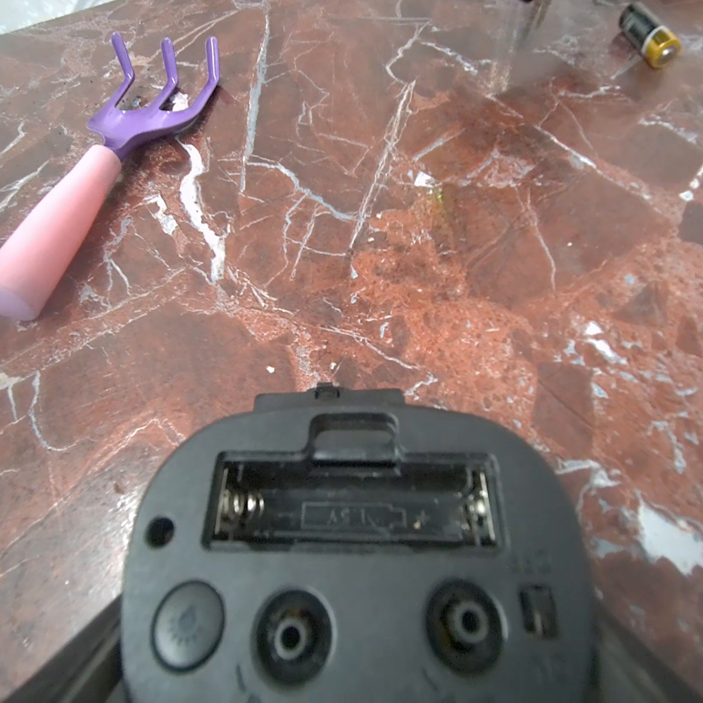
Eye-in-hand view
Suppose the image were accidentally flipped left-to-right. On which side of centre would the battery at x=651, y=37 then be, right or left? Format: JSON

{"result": "left"}

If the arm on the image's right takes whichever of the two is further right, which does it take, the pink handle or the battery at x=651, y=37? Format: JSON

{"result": "the battery"}

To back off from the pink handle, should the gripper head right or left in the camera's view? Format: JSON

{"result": "right"}

